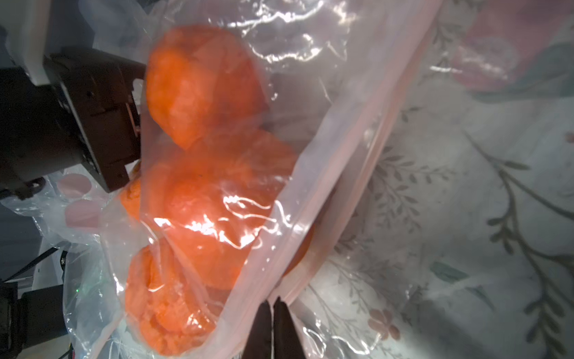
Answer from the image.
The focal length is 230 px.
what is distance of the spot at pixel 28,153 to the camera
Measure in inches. approximately 5 in
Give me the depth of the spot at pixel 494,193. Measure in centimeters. approximately 10 cm
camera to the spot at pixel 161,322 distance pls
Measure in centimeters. approximately 12 cm
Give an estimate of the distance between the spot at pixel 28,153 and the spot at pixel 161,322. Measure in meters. approximately 0.11 m
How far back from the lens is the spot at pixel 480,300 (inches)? approximately 4 in
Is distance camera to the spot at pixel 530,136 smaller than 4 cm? no
